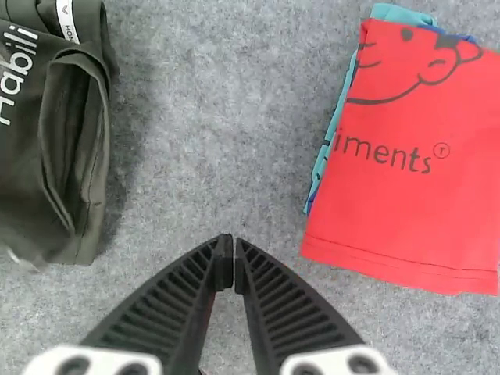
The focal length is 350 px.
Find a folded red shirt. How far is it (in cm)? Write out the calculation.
Location: (398, 156)
Edge pixels: (393, 283), (453, 35)
Span in pixels = sqrt((453 - 393)^2 + (283 - 35)^2) = 255 px
Actual span: about 17.4 cm
Depth = focal length * actual span / span in pixels = 350 * 17.4 / 255 = 23.9 cm
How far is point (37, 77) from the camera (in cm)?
23.5
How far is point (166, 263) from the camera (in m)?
0.275
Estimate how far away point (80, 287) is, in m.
0.267
